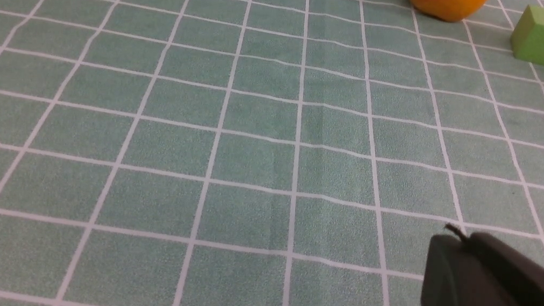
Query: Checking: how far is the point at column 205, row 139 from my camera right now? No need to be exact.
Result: approx. 29 cm
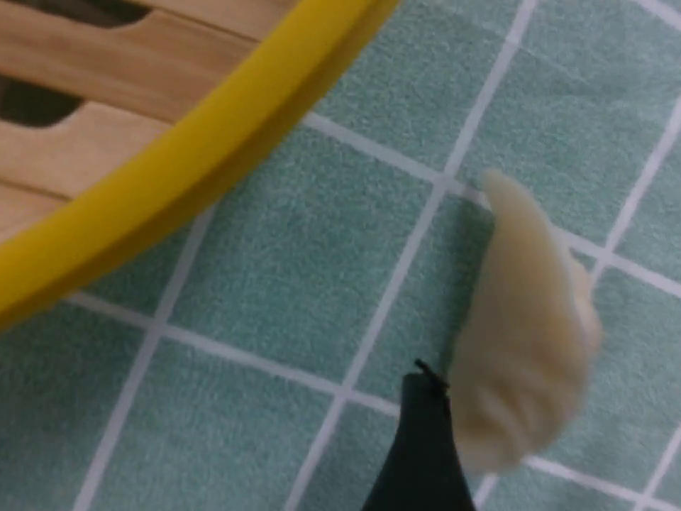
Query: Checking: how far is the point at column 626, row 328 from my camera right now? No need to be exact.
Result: approx. 15 cm
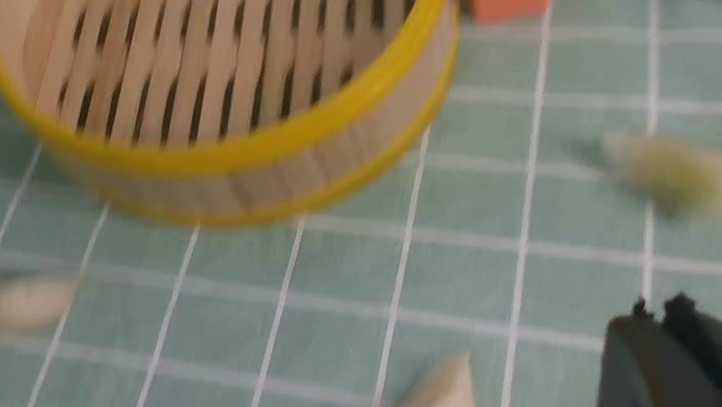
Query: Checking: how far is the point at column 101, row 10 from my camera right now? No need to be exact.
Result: approx. 47 cm
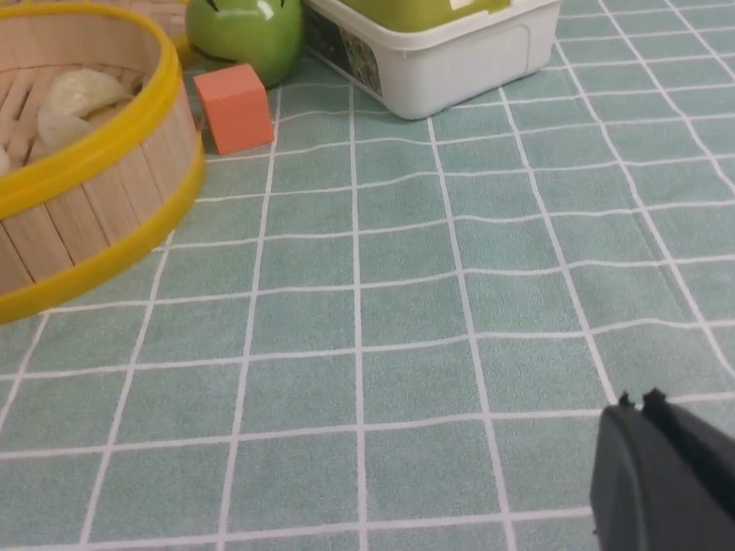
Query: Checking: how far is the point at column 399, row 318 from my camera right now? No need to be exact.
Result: approx. 30 cm
